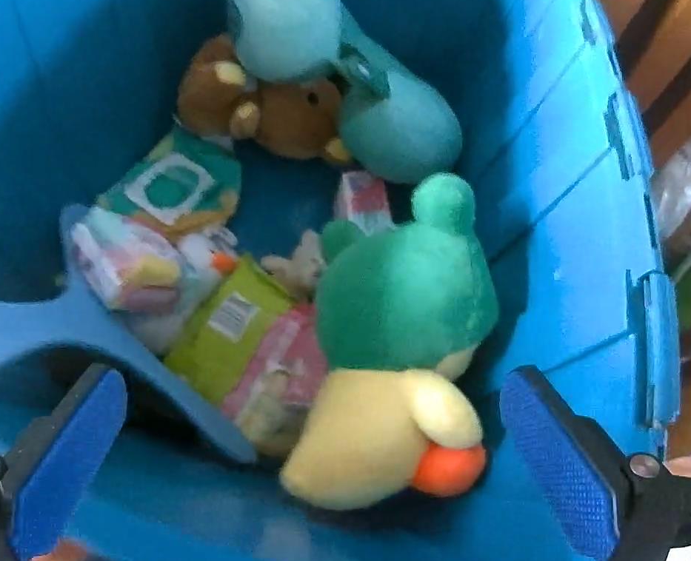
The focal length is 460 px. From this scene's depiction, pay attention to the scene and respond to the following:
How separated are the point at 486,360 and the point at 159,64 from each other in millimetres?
412

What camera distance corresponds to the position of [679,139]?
0.730 metres

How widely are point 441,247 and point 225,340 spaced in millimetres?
200

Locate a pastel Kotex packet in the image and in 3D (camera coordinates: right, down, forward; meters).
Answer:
(124, 259), at (-0.152, -0.012, 0.289)

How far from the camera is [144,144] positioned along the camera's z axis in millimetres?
436

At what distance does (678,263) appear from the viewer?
963mm

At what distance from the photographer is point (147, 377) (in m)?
0.281

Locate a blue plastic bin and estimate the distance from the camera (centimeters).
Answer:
(569, 174), 24.5 centimeters

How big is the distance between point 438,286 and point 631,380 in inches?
4.46

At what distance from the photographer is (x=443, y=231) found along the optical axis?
0.252 meters

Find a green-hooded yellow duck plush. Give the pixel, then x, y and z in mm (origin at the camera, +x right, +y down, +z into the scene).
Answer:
(398,344), at (28, 34, 238)

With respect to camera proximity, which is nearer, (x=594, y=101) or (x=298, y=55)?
(x=594, y=101)

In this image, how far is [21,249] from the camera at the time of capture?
29.1 centimetres

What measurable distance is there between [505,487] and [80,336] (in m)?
0.257

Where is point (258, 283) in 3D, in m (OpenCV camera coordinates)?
(-0.074, 0.003, 0.386)

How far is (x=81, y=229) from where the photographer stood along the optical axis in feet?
0.980

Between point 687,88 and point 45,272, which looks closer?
point 45,272

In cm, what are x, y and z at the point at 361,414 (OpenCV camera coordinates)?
(0.9, 7.0, 23.1)

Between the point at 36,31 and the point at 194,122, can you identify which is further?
the point at 194,122

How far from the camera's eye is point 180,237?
390 mm
